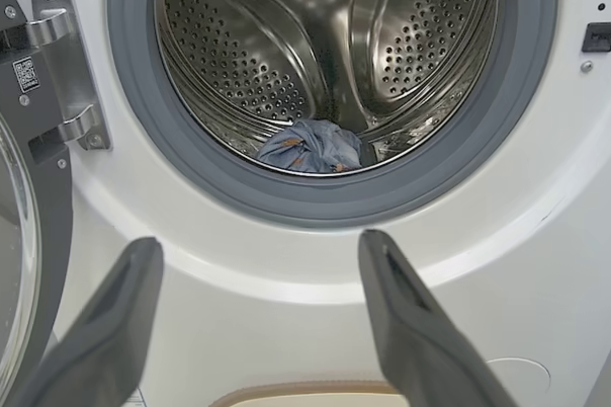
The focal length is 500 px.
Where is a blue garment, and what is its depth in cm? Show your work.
Location: (314, 146)
Endpoints: (263, 146), (360, 146)
Apparent size = 360 - 263 = 97 px
Real size ≈ 10.7 cm
Distance from the camera = focal length · real size / apparent size = 500 · 10.7 / 97 = 55.2 cm
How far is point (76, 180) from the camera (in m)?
0.393
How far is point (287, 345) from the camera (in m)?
0.475
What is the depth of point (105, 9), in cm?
34.3
